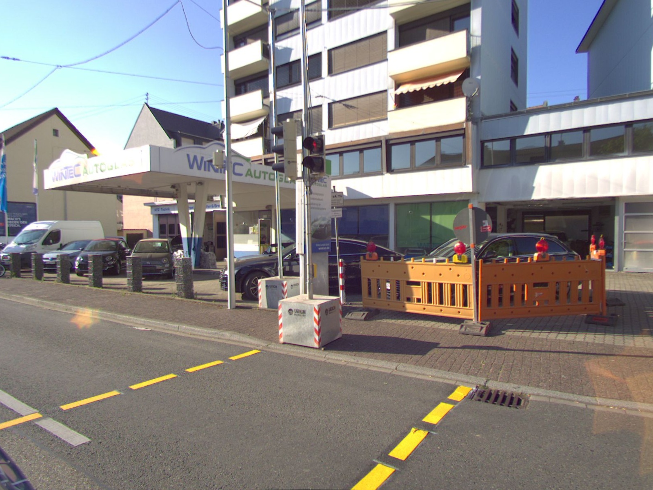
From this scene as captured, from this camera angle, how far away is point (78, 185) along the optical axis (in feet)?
57.3

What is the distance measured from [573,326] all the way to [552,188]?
33.2 ft

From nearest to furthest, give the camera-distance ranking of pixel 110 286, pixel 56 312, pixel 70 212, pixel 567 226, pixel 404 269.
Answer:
1. pixel 404 269
2. pixel 56 312
3. pixel 110 286
4. pixel 567 226
5. pixel 70 212

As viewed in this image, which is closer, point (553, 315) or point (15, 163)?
point (553, 315)

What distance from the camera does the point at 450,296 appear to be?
785 centimetres

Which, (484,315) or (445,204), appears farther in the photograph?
(445,204)

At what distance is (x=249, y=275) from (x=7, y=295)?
7884 mm

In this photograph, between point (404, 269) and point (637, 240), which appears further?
point (637, 240)

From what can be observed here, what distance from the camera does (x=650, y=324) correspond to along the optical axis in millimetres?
6915

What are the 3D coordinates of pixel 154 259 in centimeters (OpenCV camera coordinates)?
(-642, 52, 1489)

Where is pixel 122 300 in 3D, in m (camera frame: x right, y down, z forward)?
(-5.24, 1.38, 10.22)

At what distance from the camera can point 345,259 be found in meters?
8.95

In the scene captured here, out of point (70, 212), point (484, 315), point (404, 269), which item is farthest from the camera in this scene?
point (70, 212)

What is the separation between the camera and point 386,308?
7691 mm

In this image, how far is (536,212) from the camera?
24.7 metres

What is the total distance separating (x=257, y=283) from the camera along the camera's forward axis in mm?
9740

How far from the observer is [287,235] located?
74.5 feet

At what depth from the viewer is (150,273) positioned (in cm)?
1473

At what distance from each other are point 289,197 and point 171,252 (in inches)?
296

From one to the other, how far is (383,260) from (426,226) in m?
11.1

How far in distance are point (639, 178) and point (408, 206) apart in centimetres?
818

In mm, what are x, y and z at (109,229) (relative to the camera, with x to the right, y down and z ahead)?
(-22018, -1526, 40435)

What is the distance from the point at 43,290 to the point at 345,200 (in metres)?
10.5
